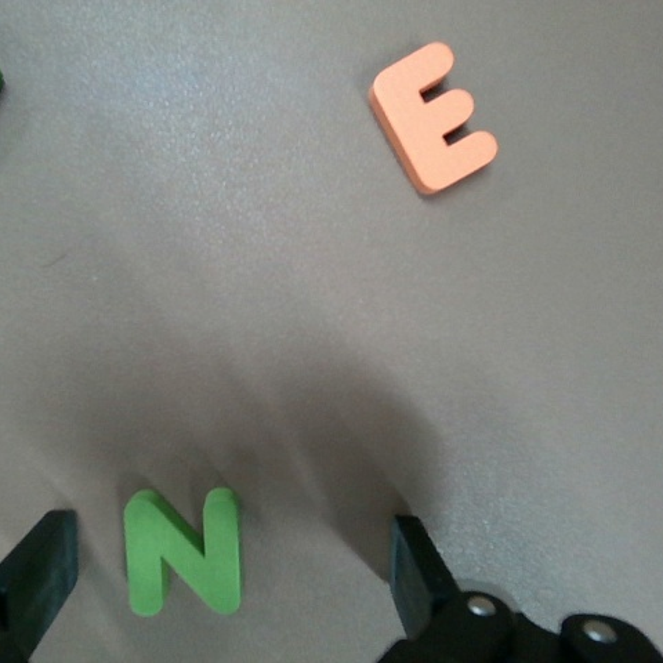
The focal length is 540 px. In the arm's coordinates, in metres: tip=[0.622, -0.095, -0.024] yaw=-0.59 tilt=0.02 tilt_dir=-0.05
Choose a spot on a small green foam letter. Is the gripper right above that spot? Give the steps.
Small green foam letter: pixel (160, 539)
Going straight down, the gripper lands at: (234, 539)
Gap right in the picture ≈ -0.017 m
Gap up in the picture ≈ 0.011 m
Picture right, in the arm's axes = (cos(yaw), sin(yaw)) = (cos(-0.59), sin(-0.59)) = (0.831, -0.556)
Picture up, in the arm's axes = (-sin(yaw), cos(yaw)) = (0.556, 0.831)
Move = gap right * picture right + gap up * picture up = -0.017 * (0.831, -0.556) + 0.011 * (0.556, 0.831) = (-0.008, 0.019) m
New position = tip + move = (0.622, -0.095) + (-0.008, 0.019) = (0.614, -0.076) m
Length of the move = sqrt((-0.008)^2 + 0.019^2) = 0.021 m
Lined up (within 0.02 m)? 0.021 >= 0.02, so no
